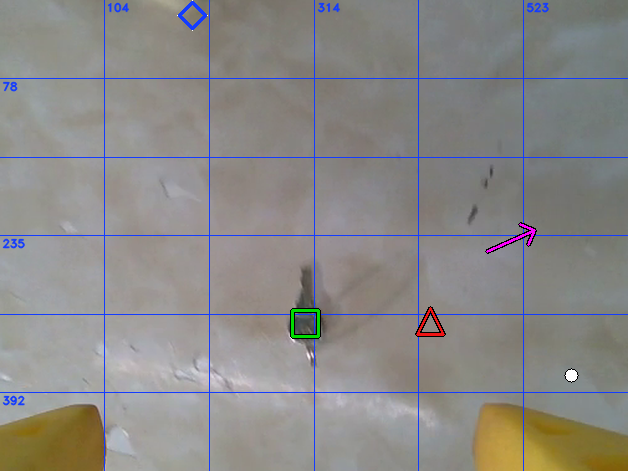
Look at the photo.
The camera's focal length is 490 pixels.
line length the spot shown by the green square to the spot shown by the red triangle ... 4.7 centimeters
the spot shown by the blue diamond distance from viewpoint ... 18.6 centimeters
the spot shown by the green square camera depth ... 19.1 centimeters
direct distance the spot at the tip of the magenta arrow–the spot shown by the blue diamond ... 14.9 centimeters
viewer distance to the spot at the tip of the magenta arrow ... 17.5 centimeters
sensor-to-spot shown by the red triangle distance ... 18.3 centimeters
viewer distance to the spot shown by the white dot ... 17.7 centimeters
